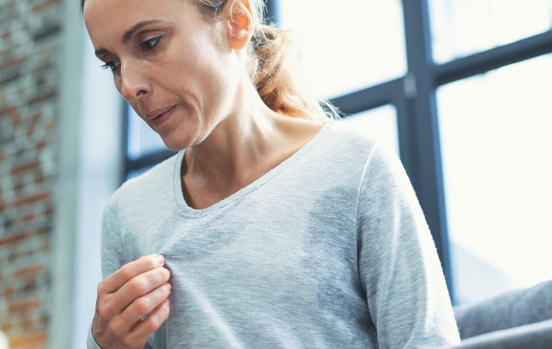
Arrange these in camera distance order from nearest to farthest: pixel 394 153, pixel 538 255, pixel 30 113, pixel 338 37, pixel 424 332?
pixel 424 332 < pixel 394 153 < pixel 538 255 < pixel 338 37 < pixel 30 113

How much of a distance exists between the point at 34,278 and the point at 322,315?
3.37 meters

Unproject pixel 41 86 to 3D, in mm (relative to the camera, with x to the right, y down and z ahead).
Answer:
(-1253, -471, 4556)

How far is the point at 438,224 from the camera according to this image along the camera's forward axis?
10.5 ft

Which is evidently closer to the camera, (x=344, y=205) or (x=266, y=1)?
(x=344, y=205)

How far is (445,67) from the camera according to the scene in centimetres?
345

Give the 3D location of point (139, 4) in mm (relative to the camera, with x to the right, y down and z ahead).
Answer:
(-189, -234, 1177)

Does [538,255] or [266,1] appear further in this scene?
[266,1]

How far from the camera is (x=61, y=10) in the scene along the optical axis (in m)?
4.63

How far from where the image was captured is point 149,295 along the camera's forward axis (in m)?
1.06

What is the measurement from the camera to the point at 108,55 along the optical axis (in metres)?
1.21

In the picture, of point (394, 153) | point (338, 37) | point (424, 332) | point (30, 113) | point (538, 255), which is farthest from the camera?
point (30, 113)

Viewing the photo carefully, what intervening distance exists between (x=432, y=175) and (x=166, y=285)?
231 cm

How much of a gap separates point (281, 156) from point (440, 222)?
6.74 ft

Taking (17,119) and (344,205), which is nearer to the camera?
(344,205)

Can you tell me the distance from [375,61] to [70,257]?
171cm

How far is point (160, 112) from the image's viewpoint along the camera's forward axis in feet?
3.89

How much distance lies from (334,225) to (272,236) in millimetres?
85

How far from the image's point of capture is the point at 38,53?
15.2ft

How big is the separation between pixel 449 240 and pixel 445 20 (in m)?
0.99

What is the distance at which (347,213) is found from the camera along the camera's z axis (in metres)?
1.15

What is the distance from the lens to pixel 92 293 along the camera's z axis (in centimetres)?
409

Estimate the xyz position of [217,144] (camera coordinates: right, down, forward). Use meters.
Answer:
(-0.09, -0.05, 1.28)
